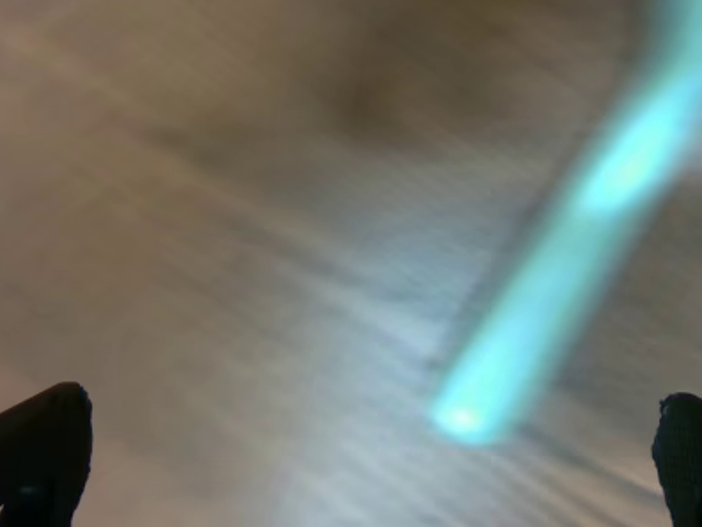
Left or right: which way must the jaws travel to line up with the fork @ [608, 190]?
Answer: Right.
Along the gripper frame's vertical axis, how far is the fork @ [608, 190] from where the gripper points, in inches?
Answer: Up: 0.9 inches.
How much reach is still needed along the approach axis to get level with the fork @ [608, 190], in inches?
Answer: About 1.6 inches.
